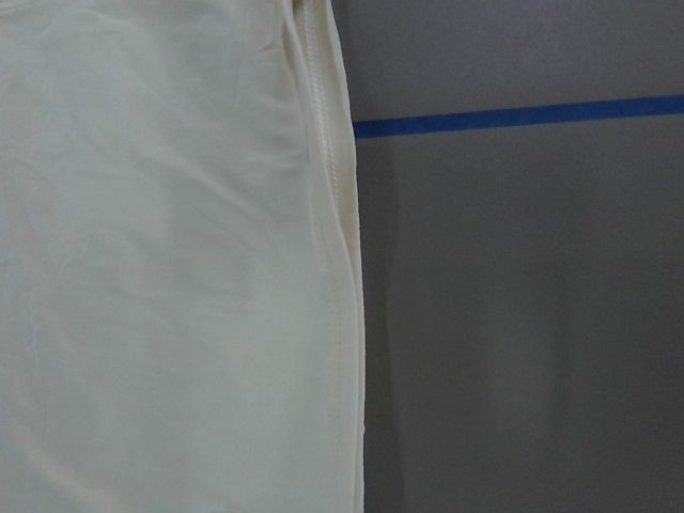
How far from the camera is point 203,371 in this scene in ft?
0.992

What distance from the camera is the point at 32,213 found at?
32.7 cm

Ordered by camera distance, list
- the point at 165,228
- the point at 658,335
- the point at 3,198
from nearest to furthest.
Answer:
the point at 658,335, the point at 165,228, the point at 3,198

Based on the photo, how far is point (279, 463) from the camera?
290 millimetres

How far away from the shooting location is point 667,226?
261 millimetres

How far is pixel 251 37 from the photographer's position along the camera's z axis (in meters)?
0.301

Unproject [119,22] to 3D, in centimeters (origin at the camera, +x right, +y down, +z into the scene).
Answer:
(-14.6, -15.1, 32.1)

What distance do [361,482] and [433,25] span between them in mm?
264

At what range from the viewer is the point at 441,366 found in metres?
0.279

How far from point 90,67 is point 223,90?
0.097 meters

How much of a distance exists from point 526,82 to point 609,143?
0.056 metres

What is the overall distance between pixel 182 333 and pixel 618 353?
25.0 cm

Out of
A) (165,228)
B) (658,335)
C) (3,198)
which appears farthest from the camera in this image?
(3,198)

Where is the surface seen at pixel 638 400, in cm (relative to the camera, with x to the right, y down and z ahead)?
(15.6, 7.7, 26.1)

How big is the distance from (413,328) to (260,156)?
0.136 m

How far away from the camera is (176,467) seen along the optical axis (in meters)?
0.303

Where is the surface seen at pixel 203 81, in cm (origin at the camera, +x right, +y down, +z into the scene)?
(-8.6, -10.6, 30.4)

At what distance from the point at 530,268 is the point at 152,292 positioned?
227 millimetres

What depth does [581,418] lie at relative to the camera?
0.266m

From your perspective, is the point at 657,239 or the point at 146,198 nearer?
the point at 657,239

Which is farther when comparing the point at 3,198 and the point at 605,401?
the point at 3,198

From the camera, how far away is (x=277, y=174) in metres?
0.294

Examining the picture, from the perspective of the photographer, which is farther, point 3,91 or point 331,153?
point 3,91
